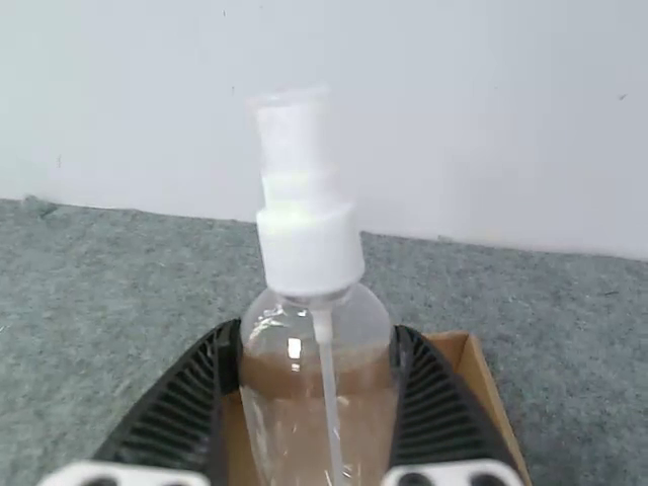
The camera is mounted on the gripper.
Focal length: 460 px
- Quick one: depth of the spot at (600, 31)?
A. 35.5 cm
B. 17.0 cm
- A
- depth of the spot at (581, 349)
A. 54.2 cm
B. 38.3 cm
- B
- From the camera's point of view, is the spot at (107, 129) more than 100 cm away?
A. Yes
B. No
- B
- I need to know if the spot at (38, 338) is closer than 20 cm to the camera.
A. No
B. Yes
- A
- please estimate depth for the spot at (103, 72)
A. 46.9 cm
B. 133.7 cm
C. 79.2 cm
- A
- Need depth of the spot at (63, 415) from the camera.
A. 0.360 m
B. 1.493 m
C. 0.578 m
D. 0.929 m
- A
